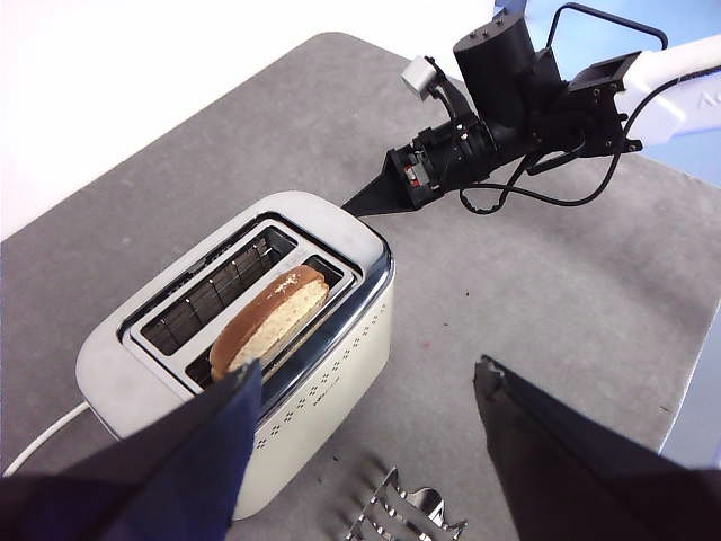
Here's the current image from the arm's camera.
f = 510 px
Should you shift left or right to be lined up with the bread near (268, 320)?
Left.
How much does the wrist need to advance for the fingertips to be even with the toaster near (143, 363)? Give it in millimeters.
214 mm.
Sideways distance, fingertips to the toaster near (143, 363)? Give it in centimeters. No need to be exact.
16 cm to the left.
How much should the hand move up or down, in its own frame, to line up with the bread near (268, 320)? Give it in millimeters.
83 mm down.
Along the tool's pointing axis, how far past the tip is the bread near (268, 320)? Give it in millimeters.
202 mm.
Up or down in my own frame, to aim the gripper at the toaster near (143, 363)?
Down.
